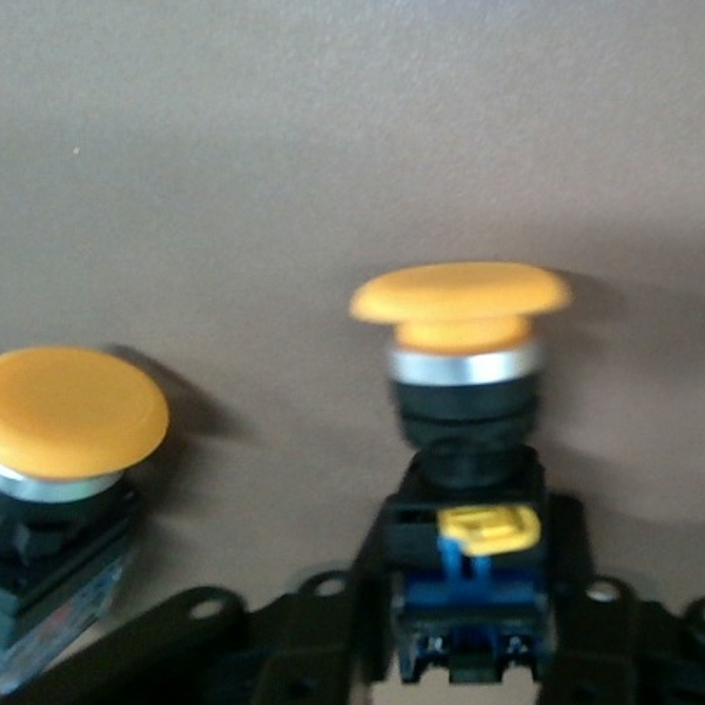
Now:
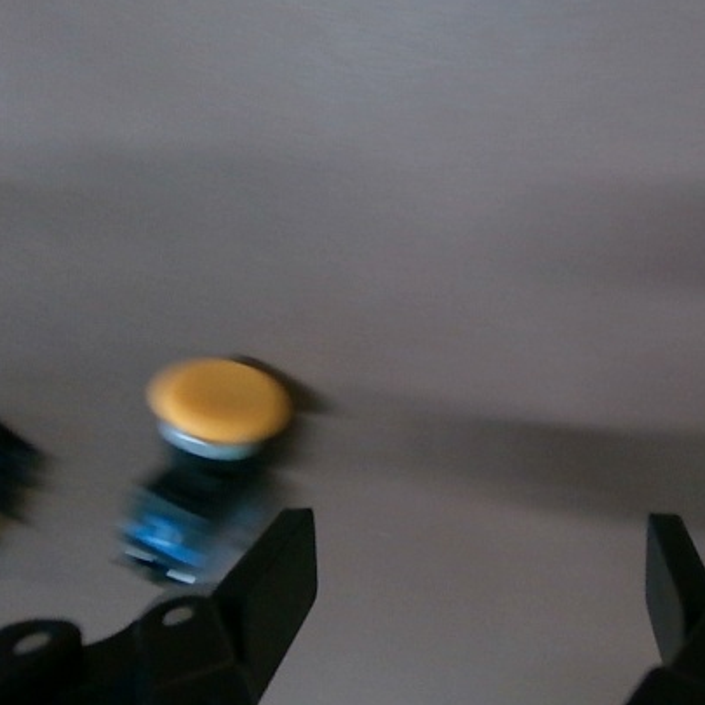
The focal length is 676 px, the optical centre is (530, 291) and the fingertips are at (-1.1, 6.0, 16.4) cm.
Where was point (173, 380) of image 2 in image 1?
out of view
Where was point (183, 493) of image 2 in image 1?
out of view
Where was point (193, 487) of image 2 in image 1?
[3, 544]
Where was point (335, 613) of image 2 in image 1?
out of view
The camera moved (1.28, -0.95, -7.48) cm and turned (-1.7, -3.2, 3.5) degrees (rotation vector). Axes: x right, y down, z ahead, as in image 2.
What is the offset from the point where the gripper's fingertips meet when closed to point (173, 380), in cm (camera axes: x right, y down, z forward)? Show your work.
Match in image 1: out of view, so can't triangulate
Estimated depth ≈ 22.0 cm
Right of the camera = (x - centre x) · depth / focal length = (173 - 530) · 22.0 / 676 = -11.6 cm
Down from the camera = (y - centre y) · depth / focal length = (380 - 291) · 22.0 / 676 = 2.9 cm
Offset = (right, down, depth) - fingertips = (-11.6, 2.9, 22.0) - (-1.1, 6.0, 16.4) = (-10.5, -3.1, 5.6) cm
Between the fingers? no
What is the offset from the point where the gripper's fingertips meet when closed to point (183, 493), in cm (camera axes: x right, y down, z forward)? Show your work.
Match in image 1: out of view, so can't triangulate
Estimated depth ≈ 22.8 cm
Right of the camera = (x - centre x) · depth / focal length = (183 - 530) · 22.8 / 676 = -11.7 cm
Down from the camera = (y - centre y) · depth / focal length = (493 - 291) · 22.8 / 676 = 6.8 cm
Offset = (right, down, depth) - fingertips = (-11.7, 6.8, 22.8) - (-1.1, 6.0, 16.4) = (-10.6, 0.8, 6.4) cm
Between the fingers? no
